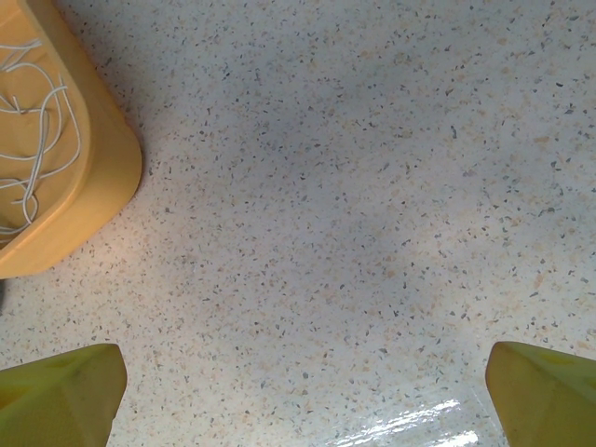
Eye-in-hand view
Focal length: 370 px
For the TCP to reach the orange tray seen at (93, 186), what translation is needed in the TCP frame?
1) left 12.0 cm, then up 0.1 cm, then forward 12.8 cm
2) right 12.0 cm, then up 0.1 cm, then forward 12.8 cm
1
